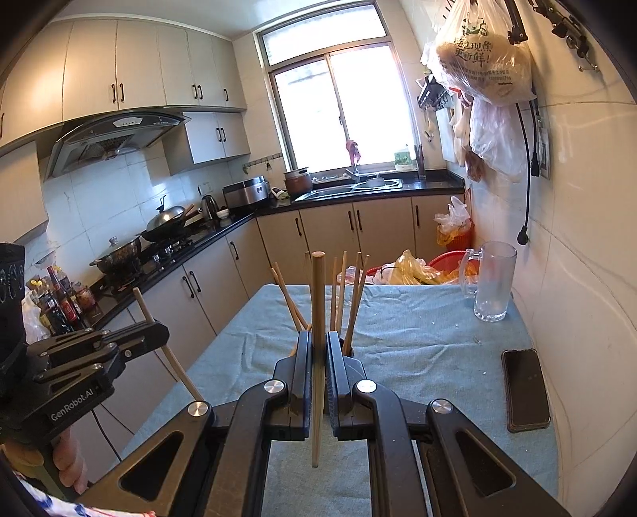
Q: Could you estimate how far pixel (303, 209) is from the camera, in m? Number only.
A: 1.581
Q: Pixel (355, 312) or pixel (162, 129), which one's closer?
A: pixel (355, 312)
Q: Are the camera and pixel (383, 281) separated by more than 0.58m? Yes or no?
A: Yes
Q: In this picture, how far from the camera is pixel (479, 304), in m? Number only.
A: 0.422
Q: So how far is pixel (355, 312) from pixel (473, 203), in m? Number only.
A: 1.109
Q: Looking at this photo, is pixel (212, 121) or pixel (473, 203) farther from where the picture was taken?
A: pixel (212, 121)
